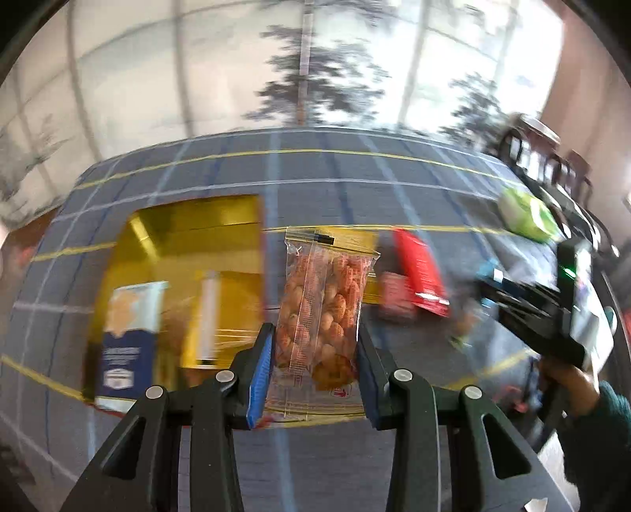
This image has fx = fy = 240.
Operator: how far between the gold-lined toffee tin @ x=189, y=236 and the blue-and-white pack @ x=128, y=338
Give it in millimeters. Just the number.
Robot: 165
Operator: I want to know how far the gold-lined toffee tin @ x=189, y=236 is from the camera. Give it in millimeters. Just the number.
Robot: 281
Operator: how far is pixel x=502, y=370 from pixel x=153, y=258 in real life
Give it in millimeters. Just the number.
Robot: 445
